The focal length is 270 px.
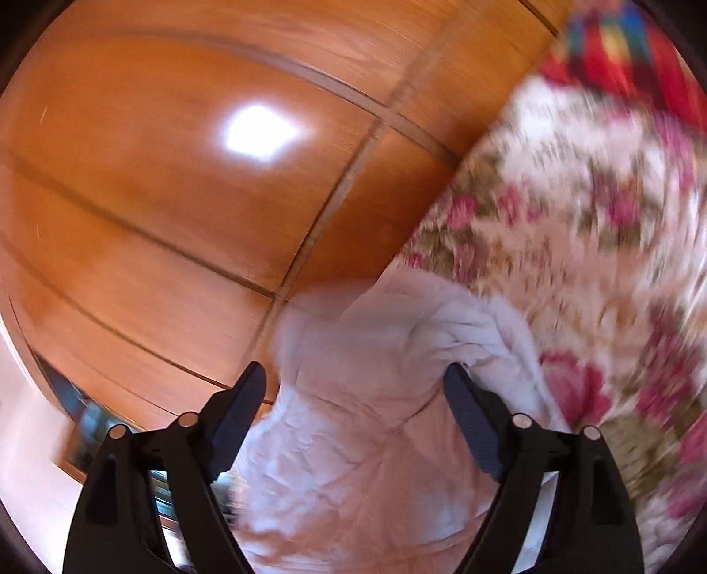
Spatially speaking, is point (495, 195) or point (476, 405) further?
point (495, 195)

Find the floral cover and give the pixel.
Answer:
[597, 265]

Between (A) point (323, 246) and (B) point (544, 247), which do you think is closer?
(B) point (544, 247)

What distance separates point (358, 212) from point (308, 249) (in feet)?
0.36

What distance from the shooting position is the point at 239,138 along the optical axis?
34.9 cm

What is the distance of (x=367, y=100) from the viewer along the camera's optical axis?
330 millimetres

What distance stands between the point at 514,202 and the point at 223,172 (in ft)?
1.36

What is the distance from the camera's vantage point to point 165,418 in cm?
84.4

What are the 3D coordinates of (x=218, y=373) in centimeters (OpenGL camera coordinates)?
(-35.1, -20.2, -64.7)

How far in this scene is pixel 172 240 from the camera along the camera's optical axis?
438 mm

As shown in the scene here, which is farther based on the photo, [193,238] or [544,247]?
[193,238]

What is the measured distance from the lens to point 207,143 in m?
0.34

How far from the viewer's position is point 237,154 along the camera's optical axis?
36.4 cm

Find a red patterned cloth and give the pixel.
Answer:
(619, 53)

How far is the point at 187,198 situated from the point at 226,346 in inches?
13.78

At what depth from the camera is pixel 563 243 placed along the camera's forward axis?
161 mm

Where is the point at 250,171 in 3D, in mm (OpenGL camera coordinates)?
(-159, 200, -383)

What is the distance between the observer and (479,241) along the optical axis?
10.25 inches

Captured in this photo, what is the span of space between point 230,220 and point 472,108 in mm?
445
